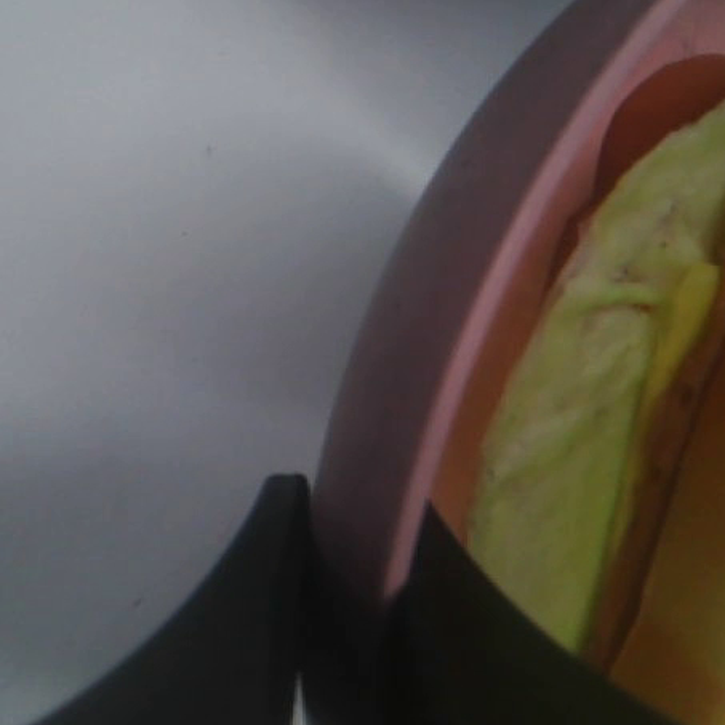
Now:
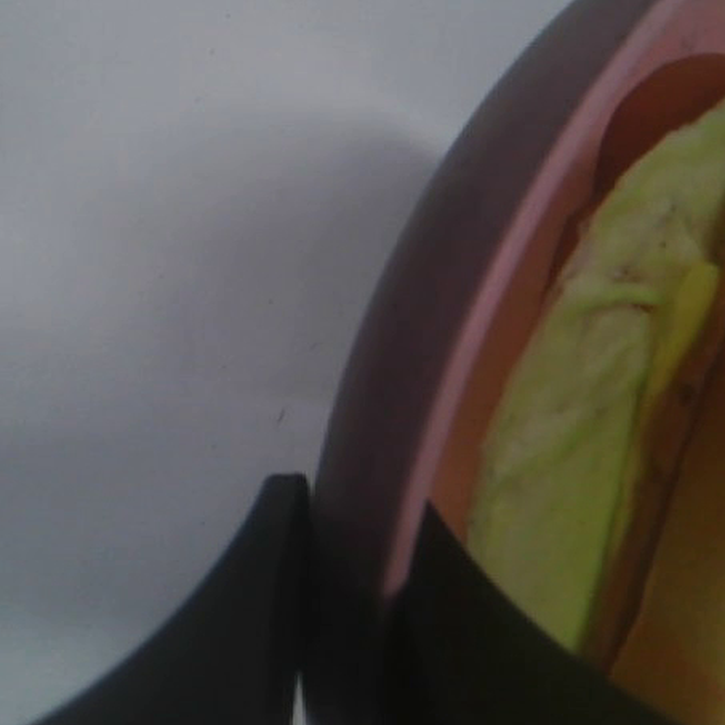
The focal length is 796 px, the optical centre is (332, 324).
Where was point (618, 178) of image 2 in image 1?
moved
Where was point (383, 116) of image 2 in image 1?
[55, 382]
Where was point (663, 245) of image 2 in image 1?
moved
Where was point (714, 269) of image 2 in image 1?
moved
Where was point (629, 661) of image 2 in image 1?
moved
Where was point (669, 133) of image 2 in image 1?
moved
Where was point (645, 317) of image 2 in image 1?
moved
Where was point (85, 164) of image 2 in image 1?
out of view
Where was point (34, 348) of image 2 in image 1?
out of view
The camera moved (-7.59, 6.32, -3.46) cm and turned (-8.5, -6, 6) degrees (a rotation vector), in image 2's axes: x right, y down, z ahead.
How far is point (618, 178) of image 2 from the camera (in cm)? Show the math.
Same point in image 1: it moved, so can't triangulate
Depth by eye ≈ 11.8 cm
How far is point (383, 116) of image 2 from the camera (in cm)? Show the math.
Same point in image 1: (55, 382)
Lens distortion: small
Corrected for the turn = (55, 382) rotated by (8.5, 6, -6) degrees = (147, 287)
Disparity in x = 147 − 383 = -236 px
Pixels from centre = 147 − 332 = -185 px
Depth = (focal length × move right − pixels from centre × move ahead) / disparity = (796 × (-7.59) − (-185) × (-3.46)) / (-236) = (-6041.64 − 640.1) / (-236) = -6681.74 / (-236) = 28.3 cm
